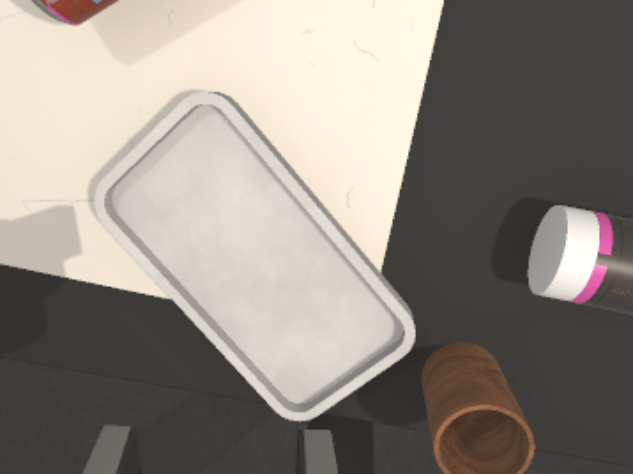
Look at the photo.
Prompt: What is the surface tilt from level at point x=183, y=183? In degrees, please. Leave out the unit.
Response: 0

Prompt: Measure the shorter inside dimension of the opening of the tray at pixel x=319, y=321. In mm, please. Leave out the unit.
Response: 88

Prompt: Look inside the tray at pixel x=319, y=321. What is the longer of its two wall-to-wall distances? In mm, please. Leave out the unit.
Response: 171

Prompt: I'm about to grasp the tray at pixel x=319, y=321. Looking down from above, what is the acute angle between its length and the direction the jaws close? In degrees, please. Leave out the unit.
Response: 47

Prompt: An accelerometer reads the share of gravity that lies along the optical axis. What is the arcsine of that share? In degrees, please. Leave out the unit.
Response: 75

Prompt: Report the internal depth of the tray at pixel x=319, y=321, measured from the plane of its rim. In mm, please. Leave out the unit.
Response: 10

